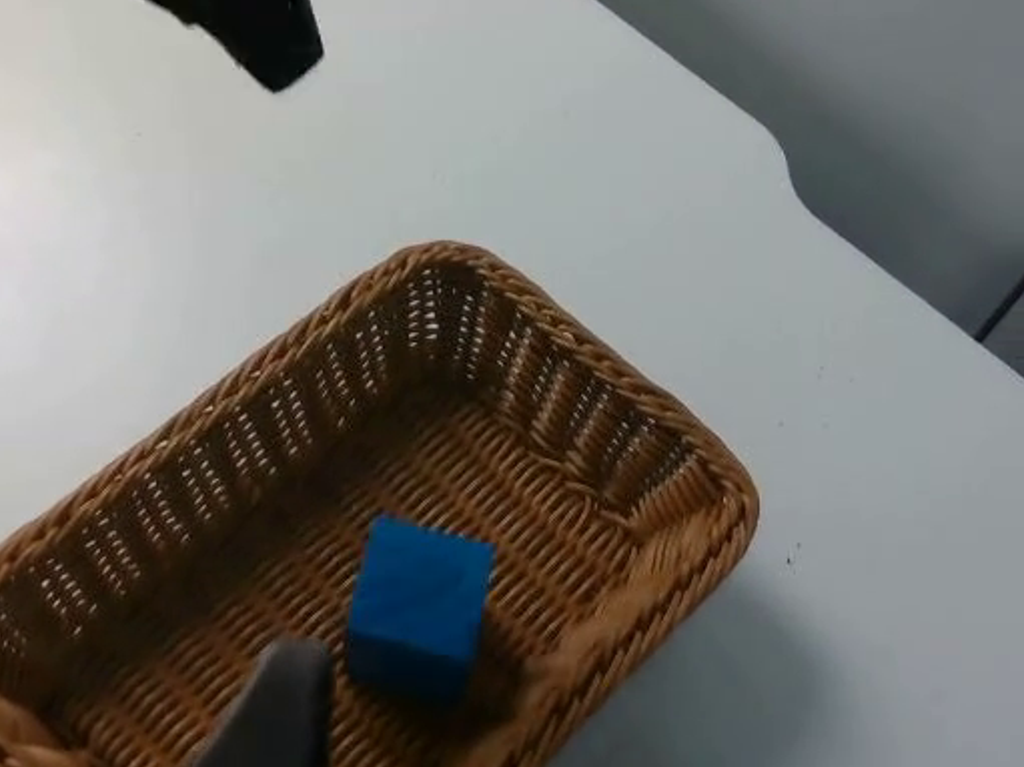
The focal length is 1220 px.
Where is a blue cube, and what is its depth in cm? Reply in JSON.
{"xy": [419, 603], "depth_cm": 46.1}
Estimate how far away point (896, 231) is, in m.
0.71
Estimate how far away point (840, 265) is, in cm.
64.4
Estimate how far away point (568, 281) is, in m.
0.63
